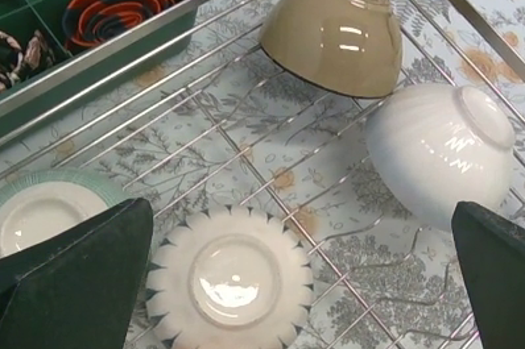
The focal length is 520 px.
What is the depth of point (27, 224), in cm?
29.9
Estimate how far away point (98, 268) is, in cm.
11.4
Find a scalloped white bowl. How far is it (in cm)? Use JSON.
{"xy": [231, 285], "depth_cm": 30.8}
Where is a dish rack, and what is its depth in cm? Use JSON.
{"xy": [479, 23], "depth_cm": 39.3}
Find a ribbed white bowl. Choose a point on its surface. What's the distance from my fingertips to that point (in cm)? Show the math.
Where the fingertips would meet: pixel (301, 213), depth: about 14.9 cm
Ribbed white bowl: pixel (442, 153), depth: about 33.8 cm
Ahead = object depth - fingertip depth = 33.8 - 14.9 = 18.9 cm
Right of the fingertips: about 9.0 cm
Down from the fingertips: about -1.6 cm
Straight-line distance = sqrt(ahead^2 + right^2 + down^2) = sqrt(18.9^2 + 9.0^2 + (-1.6)^2) = 21.0 cm
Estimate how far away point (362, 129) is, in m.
0.459
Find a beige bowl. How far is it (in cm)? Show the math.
Location: (334, 34)
Opposite edges: (273, 8), (402, 57)
Span in the image = sqrt((402 - 273)^2 + (57 - 8)^2) = 138 px
Physical span: about 9.9 cm
Depth = focal length * physical span / span in the image = 520 * 9.9 / 138 = 37.3 cm
